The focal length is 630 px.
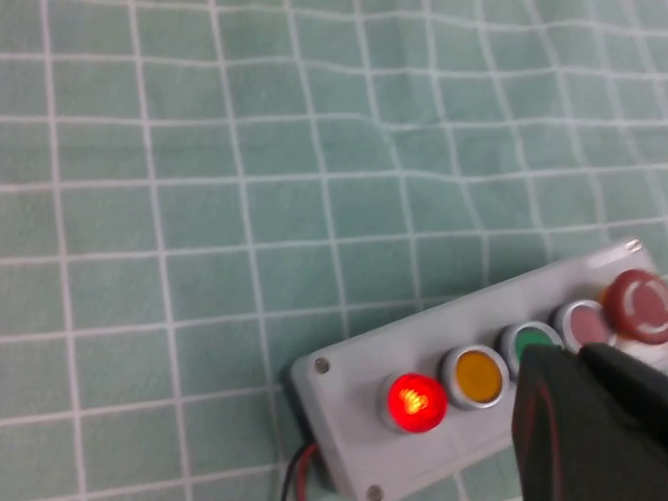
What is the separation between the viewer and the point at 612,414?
0.293ft

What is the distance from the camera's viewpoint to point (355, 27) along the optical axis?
1.345 feet

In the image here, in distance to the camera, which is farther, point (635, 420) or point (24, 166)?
point (24, 166)

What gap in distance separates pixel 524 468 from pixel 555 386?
2.2 cm

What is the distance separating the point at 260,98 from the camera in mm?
374

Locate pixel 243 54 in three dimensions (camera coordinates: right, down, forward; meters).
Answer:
(-0.050, -0.122, 0.381)

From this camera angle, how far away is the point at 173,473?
1.003 feet

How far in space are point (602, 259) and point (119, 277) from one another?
0.811ft

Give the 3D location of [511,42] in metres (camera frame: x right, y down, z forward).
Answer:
(0.128, -0.150, 0.442)

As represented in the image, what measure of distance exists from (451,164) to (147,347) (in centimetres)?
21.2

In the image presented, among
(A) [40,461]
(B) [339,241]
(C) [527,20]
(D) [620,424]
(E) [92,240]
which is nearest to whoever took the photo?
(D) [620,424]

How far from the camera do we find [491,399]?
0.906 ft

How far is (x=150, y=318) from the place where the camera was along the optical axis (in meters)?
0.32

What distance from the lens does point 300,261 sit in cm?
35.1

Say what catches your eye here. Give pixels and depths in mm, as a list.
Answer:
- lit button switch [416,403]: 259 mm

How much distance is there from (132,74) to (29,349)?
16.0 cm

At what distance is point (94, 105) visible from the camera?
1.140 feet

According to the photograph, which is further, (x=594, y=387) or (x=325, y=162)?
(x=325, y=162)
